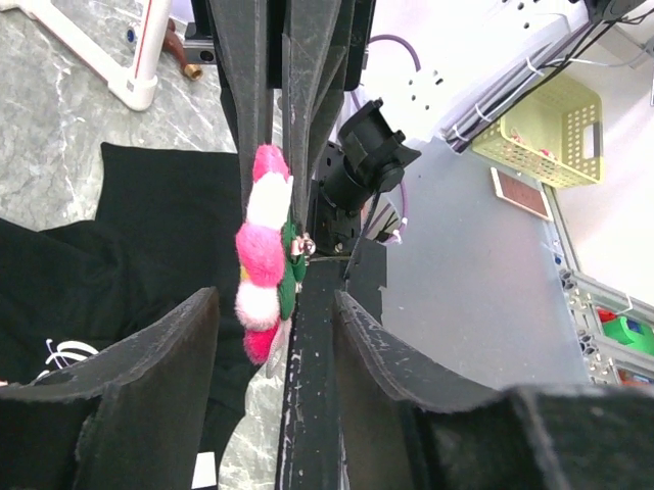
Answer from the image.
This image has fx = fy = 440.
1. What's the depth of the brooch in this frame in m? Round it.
0.11
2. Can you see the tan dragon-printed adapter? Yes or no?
No
